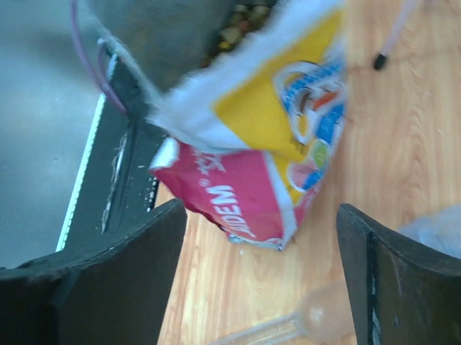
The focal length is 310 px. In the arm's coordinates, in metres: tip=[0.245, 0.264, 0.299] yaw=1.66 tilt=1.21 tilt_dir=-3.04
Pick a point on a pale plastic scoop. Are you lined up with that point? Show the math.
Pale plastic scoop: pixel (320, 321)
Where the gripper would land if it went straight down: (277, 252)
Gap right in the image ~ 0.055 m
Gap up in the image ~ -0.085 m
Image right, in the arm's axes = (cos(yaw), sin(yaw)) = (cos(1.66), sin(1.66)) = (-0.089, 0.996)
Image up, in the arm's axes = (-sin(yaw), cos(yaw)) = (-0.996, -0.089)
Move = gap right * image right + gap up * image up = 0.055 * (-0.089, 0.996) + (-0.085) * (-0.996, -0.089) = (0.080, 0.062) m
New position = tip + move = (0.245, 0.264) + (0.080, 0.062) = (0.325, 0.326) m
Length of the move = sqrt(0.080**2 + 0.062**2) = 0.101 m
Lined up (within 0.02 m)? 0.101 >= 0.02, so no
